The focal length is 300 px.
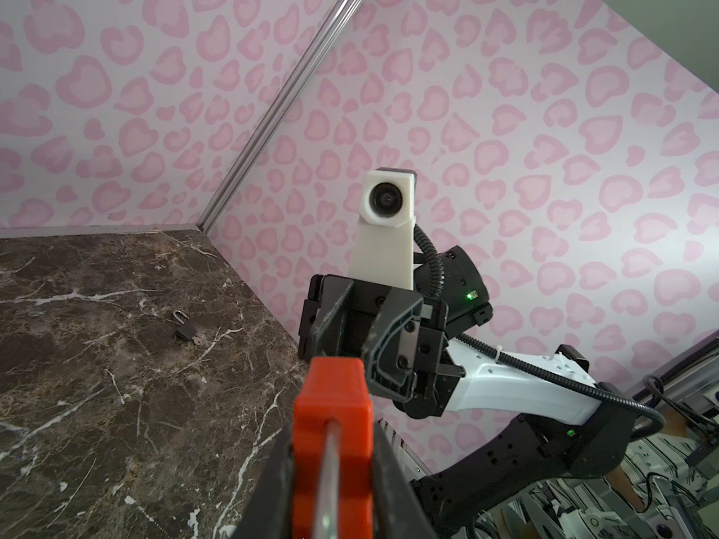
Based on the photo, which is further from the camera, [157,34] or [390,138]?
[390,138]

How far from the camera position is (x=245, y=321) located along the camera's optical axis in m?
0.68

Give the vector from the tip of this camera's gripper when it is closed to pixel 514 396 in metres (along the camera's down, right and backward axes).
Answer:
(0.076, 0.174, -0.248)

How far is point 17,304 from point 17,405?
140 millimetres

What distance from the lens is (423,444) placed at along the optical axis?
828 mm

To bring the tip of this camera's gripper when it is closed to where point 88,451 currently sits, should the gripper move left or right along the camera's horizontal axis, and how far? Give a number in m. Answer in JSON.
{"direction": "left", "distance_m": 0.308}

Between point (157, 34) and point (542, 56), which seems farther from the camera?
point (542, 56)

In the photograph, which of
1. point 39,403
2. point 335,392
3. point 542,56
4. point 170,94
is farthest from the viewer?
point 542,56

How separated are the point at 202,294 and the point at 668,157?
977 millimetres

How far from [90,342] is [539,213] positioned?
86.7 centimetres

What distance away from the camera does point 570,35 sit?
64.9 centimetres

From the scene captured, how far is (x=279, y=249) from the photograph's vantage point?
0.84 m

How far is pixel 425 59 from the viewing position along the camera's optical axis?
2.301 feet

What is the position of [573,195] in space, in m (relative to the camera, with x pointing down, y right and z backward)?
(-0.147, 0.449, -0.690)

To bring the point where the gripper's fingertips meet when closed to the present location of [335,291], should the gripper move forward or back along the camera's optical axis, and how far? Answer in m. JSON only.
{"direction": "forward", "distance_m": 0.094}

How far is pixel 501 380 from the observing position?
0.33 metres

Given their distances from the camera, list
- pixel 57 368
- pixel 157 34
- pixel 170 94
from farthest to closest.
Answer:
pixel 170 94
pixel 157 34
pixel 57 368

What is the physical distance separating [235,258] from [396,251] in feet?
2.52

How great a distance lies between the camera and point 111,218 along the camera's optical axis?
0.59 metres

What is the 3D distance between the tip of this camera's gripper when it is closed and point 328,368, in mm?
21

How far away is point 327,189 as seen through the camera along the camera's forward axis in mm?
789

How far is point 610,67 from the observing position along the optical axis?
64.6 centimetres

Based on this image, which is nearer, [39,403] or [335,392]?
[335,392]

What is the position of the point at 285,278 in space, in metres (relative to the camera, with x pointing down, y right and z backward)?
(0.025, -0.217, -0.850)

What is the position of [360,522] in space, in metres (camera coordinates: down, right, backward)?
(0.061, 0.000, -0.078)

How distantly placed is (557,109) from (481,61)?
184 millimetres

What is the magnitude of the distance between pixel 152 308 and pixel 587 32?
975 millimetres
